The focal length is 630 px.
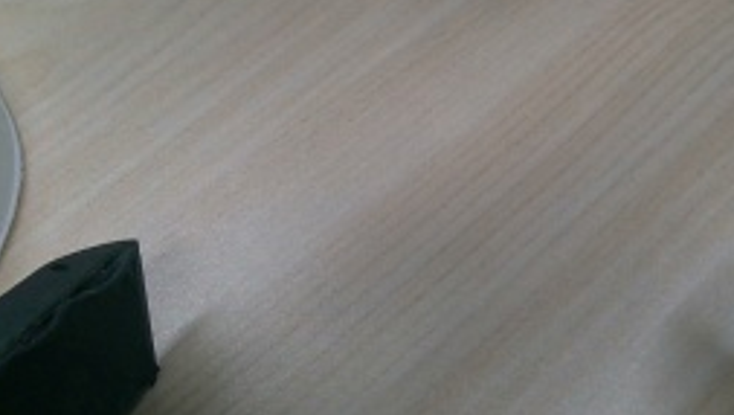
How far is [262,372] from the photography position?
99mm

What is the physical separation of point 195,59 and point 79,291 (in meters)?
0.069

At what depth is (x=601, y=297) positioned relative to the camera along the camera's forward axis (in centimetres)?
10.1

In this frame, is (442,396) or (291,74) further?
(291,74)

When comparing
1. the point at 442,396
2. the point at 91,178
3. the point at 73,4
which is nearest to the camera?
the point at 442,396

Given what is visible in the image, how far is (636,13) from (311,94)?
0.228 feet

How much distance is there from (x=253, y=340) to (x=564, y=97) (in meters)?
0.073

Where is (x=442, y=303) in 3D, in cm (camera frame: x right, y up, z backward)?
(1.2, -1.6, -10.3)

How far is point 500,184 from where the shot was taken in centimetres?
11.2

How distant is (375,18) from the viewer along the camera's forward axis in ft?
0.433

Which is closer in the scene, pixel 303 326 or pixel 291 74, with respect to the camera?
pixel 303 326

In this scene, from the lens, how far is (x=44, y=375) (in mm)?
64

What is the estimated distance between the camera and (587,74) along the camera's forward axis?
123 mm

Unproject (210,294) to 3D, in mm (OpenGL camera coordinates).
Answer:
(-26, -15, -106)

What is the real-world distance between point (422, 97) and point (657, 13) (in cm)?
5.4

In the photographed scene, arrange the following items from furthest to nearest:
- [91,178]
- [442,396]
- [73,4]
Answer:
[73,4] > [91,178] > [442,396]

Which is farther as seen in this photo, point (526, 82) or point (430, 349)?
point (526, 82)

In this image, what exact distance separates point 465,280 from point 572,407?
2.6cm

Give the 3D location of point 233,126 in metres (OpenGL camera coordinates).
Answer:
(-0.025, 0.015, -0.121)

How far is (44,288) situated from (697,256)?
0.320 ft

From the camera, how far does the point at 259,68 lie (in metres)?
0.127

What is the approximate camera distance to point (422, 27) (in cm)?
13.0

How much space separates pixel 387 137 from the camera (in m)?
0.118
